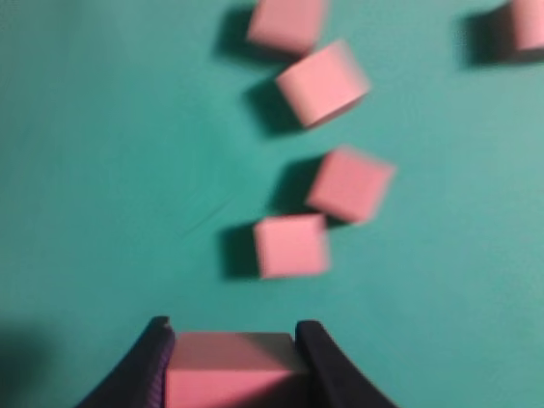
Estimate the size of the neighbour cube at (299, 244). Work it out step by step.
Actual size ~ 3.4 cm
Endpoints: (257, 248), (325, 243)
Size in the image = sqrt((325 - 257)**2 + (248 - 243)**2) = 68 px
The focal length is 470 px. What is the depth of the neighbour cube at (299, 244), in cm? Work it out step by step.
Depth = focal length * actual size / size in the image = 470 * 3.4 / 68 = 23.5 cm
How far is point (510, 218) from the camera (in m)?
0.250
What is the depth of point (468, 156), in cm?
25.2
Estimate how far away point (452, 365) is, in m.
0.255
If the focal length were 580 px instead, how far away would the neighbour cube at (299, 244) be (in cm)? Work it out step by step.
Depth = focal length * actual size / size in the image = 580 * 3.4 / 68 = 29.0 cm
